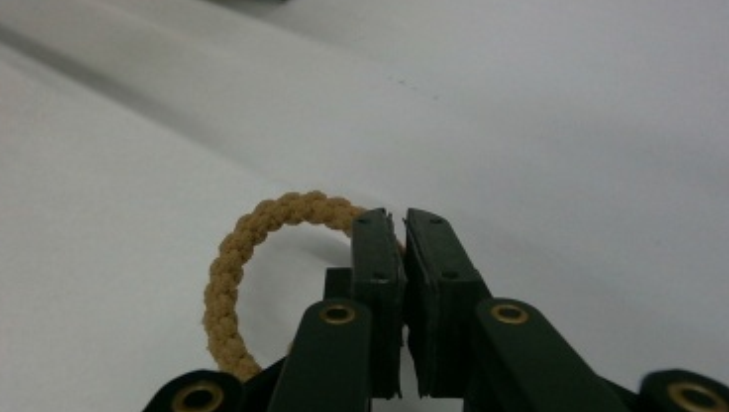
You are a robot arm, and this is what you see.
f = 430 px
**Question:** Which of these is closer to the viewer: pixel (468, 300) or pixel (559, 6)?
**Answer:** Pixel (468, 300)

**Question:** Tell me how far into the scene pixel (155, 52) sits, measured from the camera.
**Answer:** 7.6in

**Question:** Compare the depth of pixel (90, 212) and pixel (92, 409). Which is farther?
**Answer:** Pixel (90, 212)

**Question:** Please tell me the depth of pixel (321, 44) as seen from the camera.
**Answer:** 7.3in

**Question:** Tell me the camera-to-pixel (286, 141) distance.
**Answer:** 6.3in

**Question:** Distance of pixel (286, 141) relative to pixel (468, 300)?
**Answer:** 4.1in

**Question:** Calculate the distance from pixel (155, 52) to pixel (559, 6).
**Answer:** 7.0in

